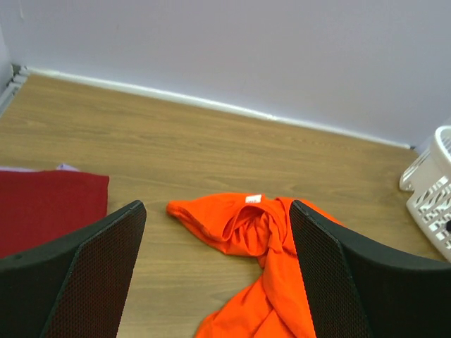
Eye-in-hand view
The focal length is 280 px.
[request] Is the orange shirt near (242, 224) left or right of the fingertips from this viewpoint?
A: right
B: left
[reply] A
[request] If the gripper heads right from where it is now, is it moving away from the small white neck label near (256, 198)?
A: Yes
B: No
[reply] B
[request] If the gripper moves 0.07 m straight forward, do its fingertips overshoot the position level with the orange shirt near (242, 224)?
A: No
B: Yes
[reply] A
